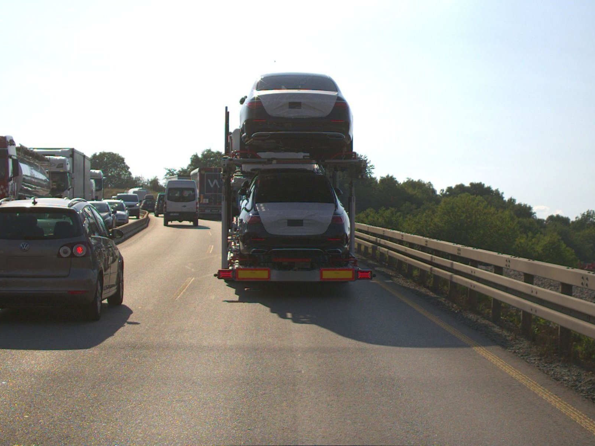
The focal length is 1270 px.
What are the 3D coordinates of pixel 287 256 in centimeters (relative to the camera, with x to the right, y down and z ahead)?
(-18, 59, 2263)

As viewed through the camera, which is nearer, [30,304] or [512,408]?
[512,408]

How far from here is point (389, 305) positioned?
20.1m

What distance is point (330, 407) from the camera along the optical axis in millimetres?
9730

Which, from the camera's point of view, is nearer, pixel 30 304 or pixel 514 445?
pixel 514 445

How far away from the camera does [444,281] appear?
2332 centimetres

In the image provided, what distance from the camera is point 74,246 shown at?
15.4 m

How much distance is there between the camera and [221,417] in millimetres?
9332

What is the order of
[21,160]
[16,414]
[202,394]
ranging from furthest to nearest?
[21,160] → [202,394] → [16,414]

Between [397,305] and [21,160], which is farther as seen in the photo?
[21,160]

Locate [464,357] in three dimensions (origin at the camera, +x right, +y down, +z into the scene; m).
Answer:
(1.71, 1.38, 13.07)

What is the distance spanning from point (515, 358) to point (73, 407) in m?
5.19

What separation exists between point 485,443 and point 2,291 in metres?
8.43

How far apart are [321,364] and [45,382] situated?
9.02ft

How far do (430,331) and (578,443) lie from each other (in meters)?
7.24

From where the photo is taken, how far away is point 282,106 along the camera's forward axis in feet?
66.3

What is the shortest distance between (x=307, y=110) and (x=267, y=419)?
11452 mm

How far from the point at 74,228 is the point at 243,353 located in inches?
129

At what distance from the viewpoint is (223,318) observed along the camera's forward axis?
1704 centimetres

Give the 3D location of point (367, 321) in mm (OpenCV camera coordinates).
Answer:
(940, 1305, 16992)

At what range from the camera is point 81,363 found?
12251mm

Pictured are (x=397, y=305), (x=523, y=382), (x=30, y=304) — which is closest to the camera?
(x=523, y=382)

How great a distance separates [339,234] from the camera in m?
20.2
